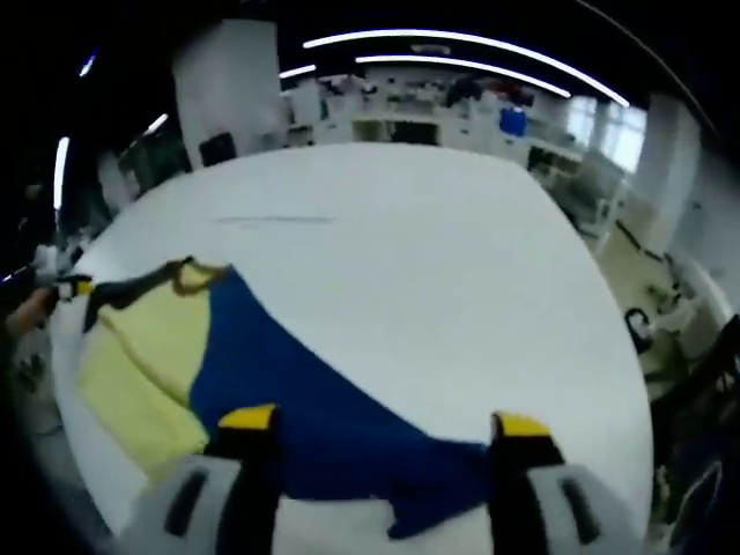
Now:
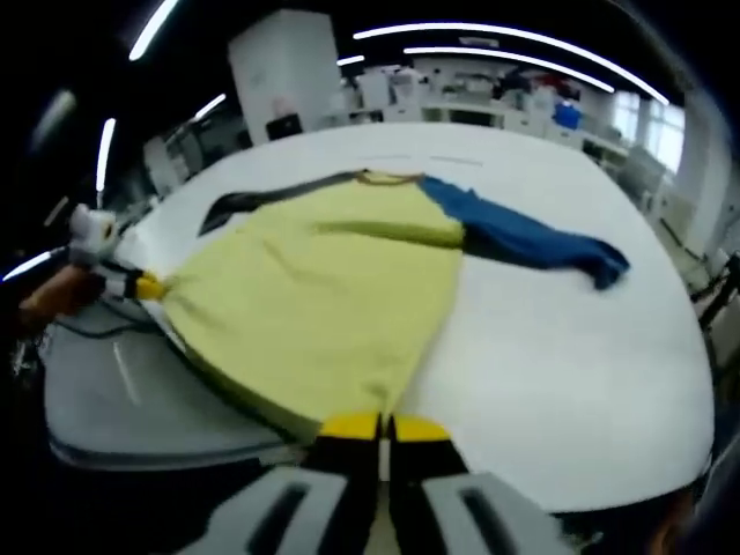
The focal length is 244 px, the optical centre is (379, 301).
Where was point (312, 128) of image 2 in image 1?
[243, 151]
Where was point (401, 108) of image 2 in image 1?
[332, 122]
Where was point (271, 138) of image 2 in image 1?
[204, 162]
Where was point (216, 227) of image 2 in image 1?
[90, 326]
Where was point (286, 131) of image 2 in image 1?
[218, 152]
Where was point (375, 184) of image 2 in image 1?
[182, 291]
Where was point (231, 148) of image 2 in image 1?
[176, 167]
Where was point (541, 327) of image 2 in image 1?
out of view
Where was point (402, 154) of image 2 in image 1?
[250, 214]
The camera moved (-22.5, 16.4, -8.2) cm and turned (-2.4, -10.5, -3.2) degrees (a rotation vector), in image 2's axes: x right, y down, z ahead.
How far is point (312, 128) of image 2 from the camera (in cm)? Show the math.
In image 1: (243, 151)
Lens distortion: too large to triangulate
Estimated depth ≈ 231.2 cm
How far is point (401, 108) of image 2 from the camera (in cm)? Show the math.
In image 1: (332, 122)
Lens distortion: too large to triangulate
Estimated depth ≈ 182.8 cm
